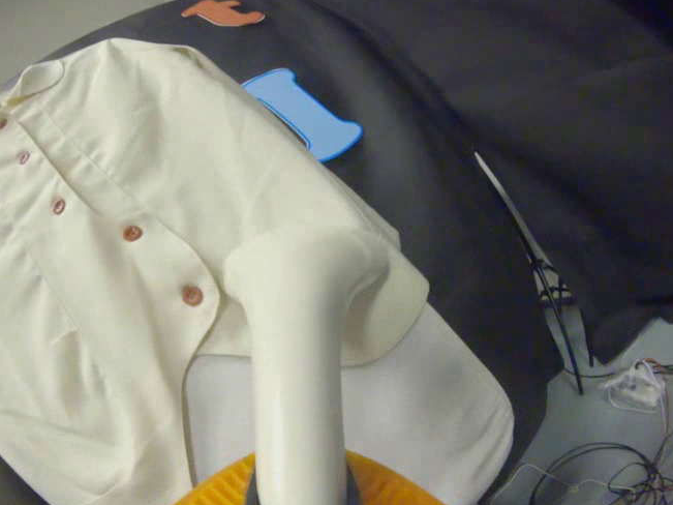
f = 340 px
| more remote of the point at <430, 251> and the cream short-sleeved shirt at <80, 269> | The point at <430, 251>. |
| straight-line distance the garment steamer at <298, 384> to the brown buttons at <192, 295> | 131 mm. |
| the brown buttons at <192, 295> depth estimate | 212 mm. |
